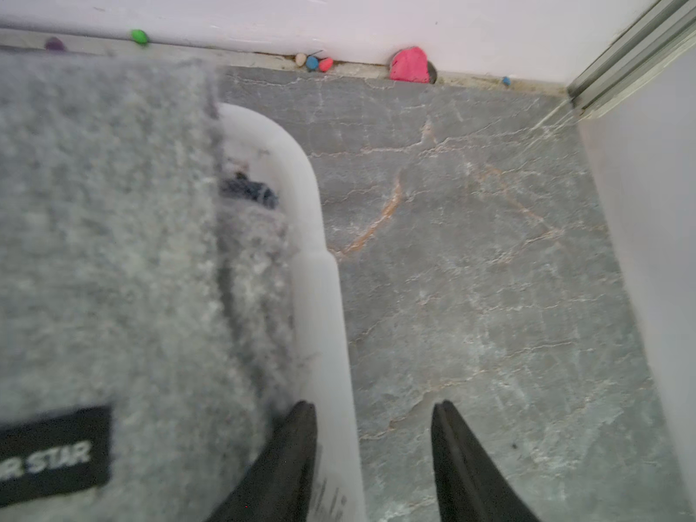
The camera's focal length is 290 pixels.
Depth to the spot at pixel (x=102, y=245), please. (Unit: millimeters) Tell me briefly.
Maybe 83 mm.
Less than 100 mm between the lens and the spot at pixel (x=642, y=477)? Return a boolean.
false
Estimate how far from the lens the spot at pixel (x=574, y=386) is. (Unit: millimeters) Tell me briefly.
I'd estimate 231 mm.
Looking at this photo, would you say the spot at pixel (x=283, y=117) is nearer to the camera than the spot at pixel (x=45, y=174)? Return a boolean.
false
